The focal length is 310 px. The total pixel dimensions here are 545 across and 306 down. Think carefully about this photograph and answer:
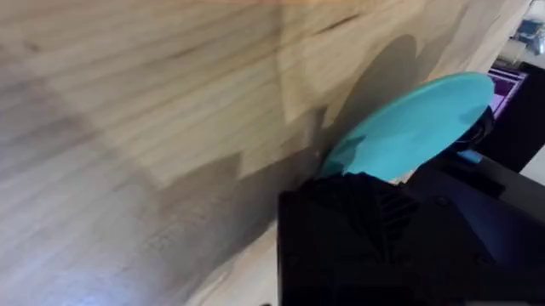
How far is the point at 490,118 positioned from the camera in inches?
50.51

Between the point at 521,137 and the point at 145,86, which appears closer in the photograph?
the point at 145,86

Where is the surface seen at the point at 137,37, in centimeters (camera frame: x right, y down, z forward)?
(-2.7, -2.4, 6.2)

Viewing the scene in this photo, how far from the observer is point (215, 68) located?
0.08 meters

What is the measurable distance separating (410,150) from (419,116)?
0.096 feet

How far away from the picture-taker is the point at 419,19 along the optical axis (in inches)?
7.09

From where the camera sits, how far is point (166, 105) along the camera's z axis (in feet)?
0.25

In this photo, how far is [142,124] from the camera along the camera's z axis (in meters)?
0.07

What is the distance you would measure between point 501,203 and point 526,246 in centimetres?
25.8

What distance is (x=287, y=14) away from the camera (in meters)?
0.09

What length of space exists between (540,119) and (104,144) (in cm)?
237.6

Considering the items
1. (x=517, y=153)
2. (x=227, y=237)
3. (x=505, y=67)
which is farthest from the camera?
(x=517, y=153)

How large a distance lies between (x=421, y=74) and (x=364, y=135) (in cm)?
11.7

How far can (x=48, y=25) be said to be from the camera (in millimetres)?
50

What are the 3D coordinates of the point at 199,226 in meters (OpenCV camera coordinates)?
(-0.027, 0.027, 0.119)

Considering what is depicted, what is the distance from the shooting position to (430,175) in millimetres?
1998

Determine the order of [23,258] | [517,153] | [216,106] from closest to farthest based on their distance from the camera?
[23,258], [216,106], [517,153]

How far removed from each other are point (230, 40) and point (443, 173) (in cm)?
223.1

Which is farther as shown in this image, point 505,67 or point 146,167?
point 505,67

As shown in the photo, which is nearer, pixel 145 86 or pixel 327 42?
pixel 145 86

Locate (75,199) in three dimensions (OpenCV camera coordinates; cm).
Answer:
(-4.5, 1.0, 7.1)

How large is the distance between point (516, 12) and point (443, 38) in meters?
0.43

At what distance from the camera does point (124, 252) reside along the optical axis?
0.09m
